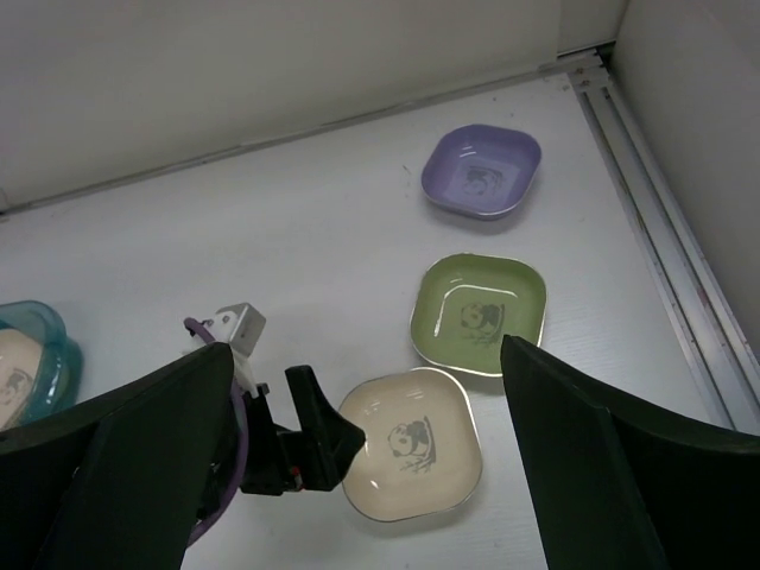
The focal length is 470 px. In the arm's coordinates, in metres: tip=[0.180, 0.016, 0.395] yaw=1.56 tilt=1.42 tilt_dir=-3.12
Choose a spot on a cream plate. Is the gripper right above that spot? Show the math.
Cream plate: at (418, 466)
Where the gripper would land: (477, 499)
Gap right in the picture ≈ -0.056 m
Gap up in the picture ≈ 0.034 m
Picture right, in the arm's axes = (cos(yaw), sin(yaw)) = (cos(1.56), sin(1.56)) = (0.011, 1.000)
Picture up, in the arm's axes = (-sin(yaw), cos(yaw)) = (-1.000, 0.011)
Move = gap right × picture right + gap up × picture up = -0.056 × (0.011, 1.000) + 0.034 × (-1.000, 0.011) = (-0.035, -0.056) m
Target = tip + move = (0.180, 0.016) + (-0.035, -0.056) = (0.145, -0.040) m
Distance to move = √((-0.035)² + (-0.056)²) = 0.066 m
Lined up (within 0.02 m)? 0.066 ≥ 0.02, so no
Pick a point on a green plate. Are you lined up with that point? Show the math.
Green plate: at (476, 299)
Where the gripper would land: (477, 499)
Gap right in the picture ≈ 0.026 m
Gap up in the picture ≈ 0.217 m
Picture right, in the arm's axes = (cos(yaw), sin(yaw)) = (cos(1.56), sin(1.56)) = (0.011, 1.000)
Picture up, in the arm's axes = (-sin(yaw), cos(yaw)) = (-1.000, 0.011)
Move = gap right × picture right + gap up × picture up = 0.026 × (0.011, 1.000) + 0.217 × (-1.000, 0.011) = (-0.217, 0.028) m
Target = tip + move = (0.180, 0.016) + (-0.217, 0.028) = (-0.037, 0.044) m
Distance to move = √((-0.217)² + 0.028²) = 0.219 m
Lined up (within 0.02 m)? 0.219 ≥ 0.02, so no
